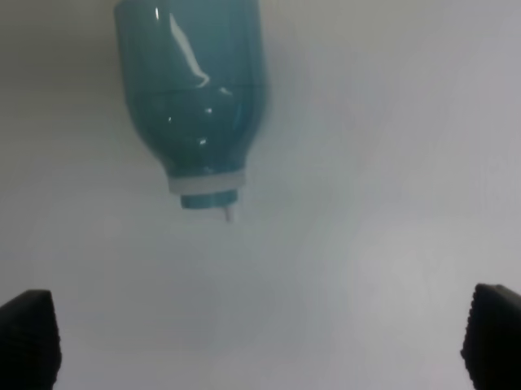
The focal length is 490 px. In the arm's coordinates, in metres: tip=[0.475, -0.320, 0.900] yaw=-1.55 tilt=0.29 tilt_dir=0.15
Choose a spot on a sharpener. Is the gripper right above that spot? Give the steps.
Sharpener: at (196, 90)
Going straight down, the gripper lands at: (276, 221)
Offset right in the image: about -0.031 m
Offset up in the image: about 0.065 m
Image right, in the arm's axes = (cos(yaw), sin(yaw)) = (cos(-1.55), sin(-1.55)) = (0.021, -1.000)
Image up, in the arm's axes = (-sin(yaw), cos(yaw)) = (1.000, 0.021)
Move = offset right * image right + offset up * image up = -0.031 * (0.021, -1.000) + 0.065 * (1.000, 0.021) = (0.064, 0.032) m
New position = tip + move = (0.475, -0.320) + (0.064, 0.032) = (0.539, -0.288) m
Length of the move = sqrt(0.064^2 + 0.032^2) = 0.072 m
Lined up (within 0.02 m)? 0.072 >= 0.02, so no
